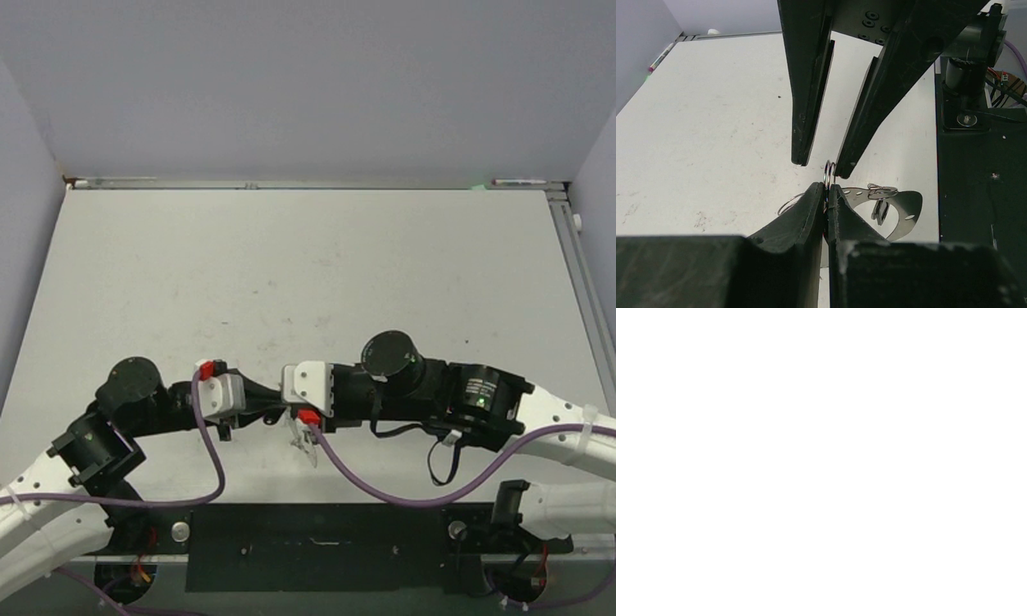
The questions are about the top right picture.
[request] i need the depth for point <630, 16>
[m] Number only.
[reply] 0.731
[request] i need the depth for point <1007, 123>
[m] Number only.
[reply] 0.416
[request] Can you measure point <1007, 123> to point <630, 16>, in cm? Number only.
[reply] 89.0
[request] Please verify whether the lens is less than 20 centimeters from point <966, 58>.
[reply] no
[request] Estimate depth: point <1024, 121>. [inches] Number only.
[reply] 16.1
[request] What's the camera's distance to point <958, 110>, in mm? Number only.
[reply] 447
